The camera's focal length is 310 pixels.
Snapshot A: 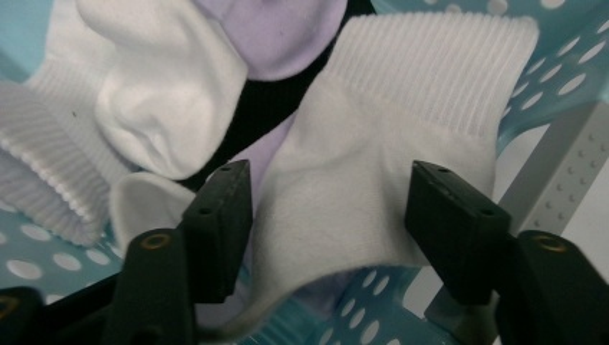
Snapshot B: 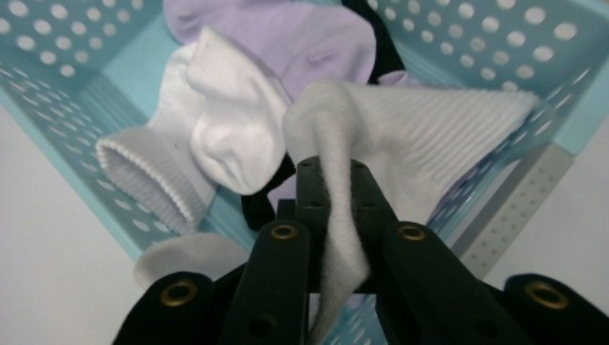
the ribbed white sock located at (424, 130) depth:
14.7 cm
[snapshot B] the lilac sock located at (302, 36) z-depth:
20.9 cm
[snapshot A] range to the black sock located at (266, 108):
14.9 cm
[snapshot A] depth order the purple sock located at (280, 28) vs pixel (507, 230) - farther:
The purple sock located at (280, 28)
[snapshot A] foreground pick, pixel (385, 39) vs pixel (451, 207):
Pixel (451, 207)
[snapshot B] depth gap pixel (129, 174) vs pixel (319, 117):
3.5 cm
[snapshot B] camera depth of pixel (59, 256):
22.6 cm
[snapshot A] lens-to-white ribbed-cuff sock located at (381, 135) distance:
13.0 cm
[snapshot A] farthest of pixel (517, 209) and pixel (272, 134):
Pixel (272, 134)
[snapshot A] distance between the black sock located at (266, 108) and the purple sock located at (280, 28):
3.6 cm
